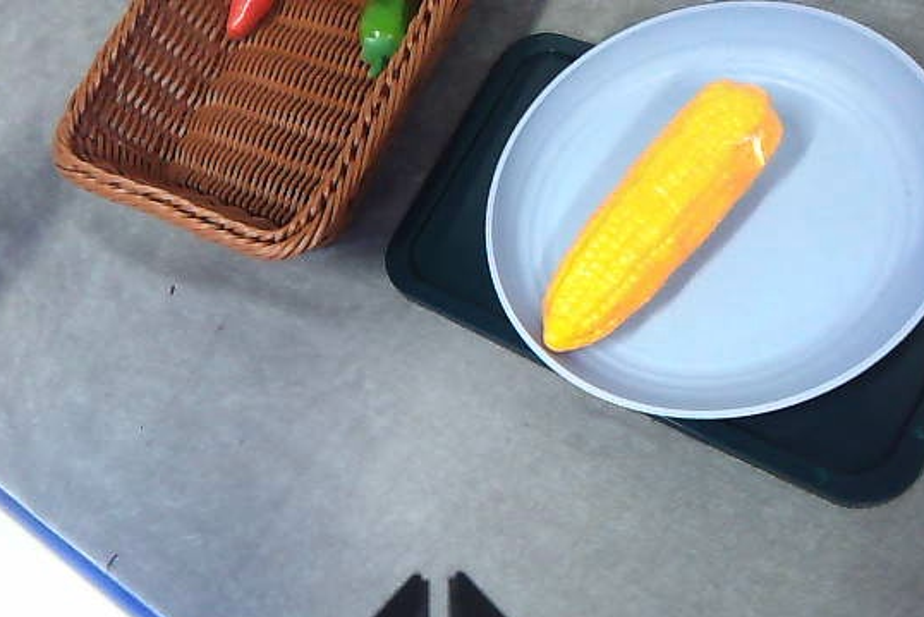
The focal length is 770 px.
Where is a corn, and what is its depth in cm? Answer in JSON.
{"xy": [662, 213], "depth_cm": 32.7}
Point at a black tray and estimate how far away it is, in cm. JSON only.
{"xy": [835, 456], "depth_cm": 32.1}
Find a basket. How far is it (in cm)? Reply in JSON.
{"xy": [196, 164], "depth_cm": 47.0}
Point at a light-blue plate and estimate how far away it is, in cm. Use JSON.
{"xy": [885, 226], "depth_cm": 33.5}
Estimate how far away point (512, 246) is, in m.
0.377
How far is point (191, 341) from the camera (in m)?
0.448
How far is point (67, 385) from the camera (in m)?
0.468
